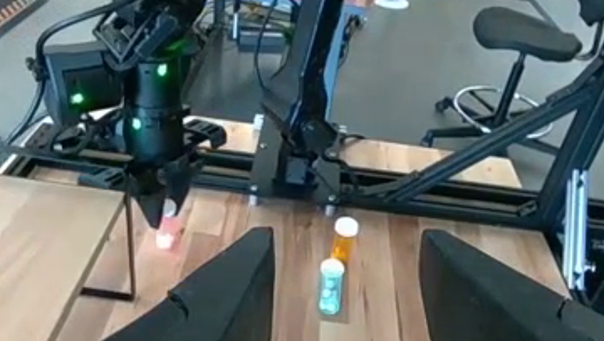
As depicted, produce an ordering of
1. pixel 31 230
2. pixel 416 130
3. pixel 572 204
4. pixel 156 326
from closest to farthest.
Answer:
pixel 156 326, pixel 31 230, pixel 572 204, pixel 416 130

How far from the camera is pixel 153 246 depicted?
66.6 centimetres

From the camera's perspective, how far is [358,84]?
110.94 inches

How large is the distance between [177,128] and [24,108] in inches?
86.12

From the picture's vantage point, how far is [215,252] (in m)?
0.671

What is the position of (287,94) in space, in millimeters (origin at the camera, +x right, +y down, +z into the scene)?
(-18, -94, 673)

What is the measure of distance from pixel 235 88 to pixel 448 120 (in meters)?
1.037

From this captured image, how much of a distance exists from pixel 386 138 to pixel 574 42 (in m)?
0.872

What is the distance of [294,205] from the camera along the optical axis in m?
0.760

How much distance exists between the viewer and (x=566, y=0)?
405.0 cm

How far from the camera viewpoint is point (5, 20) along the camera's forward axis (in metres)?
3.068

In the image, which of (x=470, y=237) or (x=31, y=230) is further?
(x=470, y=237)

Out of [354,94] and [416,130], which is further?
[354,94]

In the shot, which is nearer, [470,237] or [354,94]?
[470,237]

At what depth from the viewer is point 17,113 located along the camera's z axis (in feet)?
7.750

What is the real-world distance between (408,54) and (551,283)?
2.666 meters

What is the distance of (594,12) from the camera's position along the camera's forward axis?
6.850 ft

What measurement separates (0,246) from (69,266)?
6.2 cm

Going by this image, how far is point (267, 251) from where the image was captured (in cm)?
9.3

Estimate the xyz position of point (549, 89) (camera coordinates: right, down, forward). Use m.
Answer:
(1.364, -0.445, 2.964)

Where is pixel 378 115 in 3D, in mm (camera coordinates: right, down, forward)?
(364, -265, 2593)

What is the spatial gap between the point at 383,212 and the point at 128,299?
0.360 metres

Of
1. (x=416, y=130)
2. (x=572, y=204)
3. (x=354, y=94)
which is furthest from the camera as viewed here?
(x=354, y=94)
